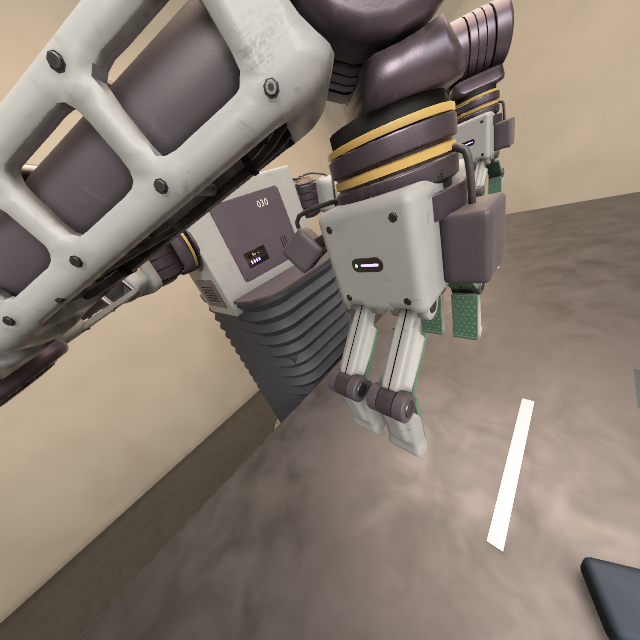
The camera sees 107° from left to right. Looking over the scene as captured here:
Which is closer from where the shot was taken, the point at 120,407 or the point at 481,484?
the point at 481,484

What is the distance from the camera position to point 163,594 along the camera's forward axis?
0.292 metres

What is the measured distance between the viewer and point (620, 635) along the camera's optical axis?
6.46 inches

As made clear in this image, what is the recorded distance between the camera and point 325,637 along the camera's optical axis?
221mm

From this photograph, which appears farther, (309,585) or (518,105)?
(518,105)

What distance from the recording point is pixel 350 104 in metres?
0.122

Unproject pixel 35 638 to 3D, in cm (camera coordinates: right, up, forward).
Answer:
(-116.2, -130.1, 96.3)

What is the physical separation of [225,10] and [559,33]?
2.280 meters

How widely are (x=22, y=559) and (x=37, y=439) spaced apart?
55.9cm

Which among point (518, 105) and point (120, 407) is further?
point (518, 105)

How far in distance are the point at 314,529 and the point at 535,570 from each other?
22.1 cm

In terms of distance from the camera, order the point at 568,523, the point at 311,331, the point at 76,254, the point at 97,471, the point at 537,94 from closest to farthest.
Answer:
the point at 76,254 → the point at 568,523 → the point at 311,331 → the point at 97,471 → the point at 537,94

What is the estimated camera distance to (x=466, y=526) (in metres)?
0.253

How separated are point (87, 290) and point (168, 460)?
1.744m

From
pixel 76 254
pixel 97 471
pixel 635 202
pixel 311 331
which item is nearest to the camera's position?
pixel 76 254

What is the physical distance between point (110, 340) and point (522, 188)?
2.765 meters

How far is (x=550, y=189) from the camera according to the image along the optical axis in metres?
1.596

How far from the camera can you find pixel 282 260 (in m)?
0.681

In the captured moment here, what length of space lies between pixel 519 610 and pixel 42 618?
6.233 ft

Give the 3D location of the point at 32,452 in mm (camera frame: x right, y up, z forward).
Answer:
(-1299, -598, 1065)

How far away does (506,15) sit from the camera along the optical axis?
0.297 meters

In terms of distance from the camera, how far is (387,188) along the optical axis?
0.352ft

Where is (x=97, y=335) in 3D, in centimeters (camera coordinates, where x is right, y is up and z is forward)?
(-110.6, -7.7, 117.2)
